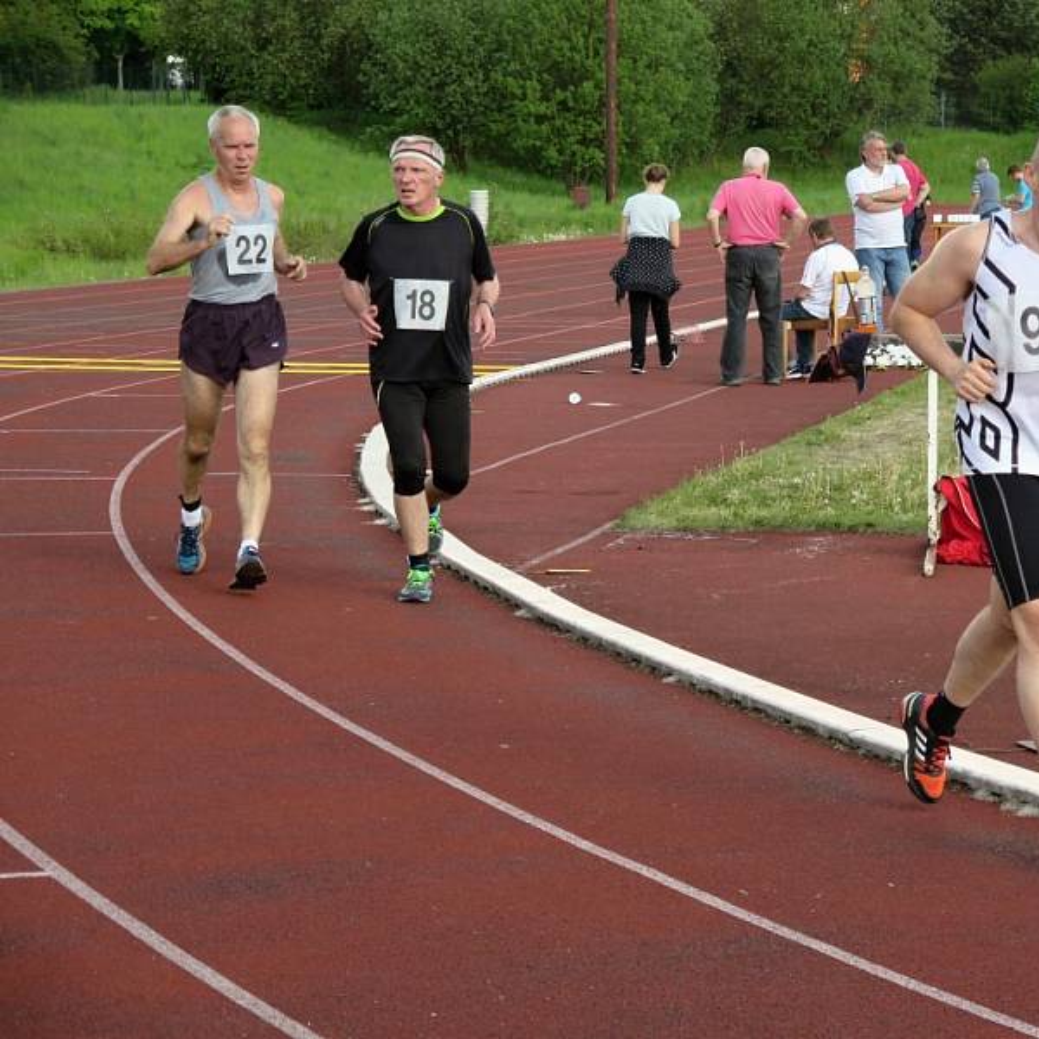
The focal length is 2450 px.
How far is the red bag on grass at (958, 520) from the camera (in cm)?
835.2
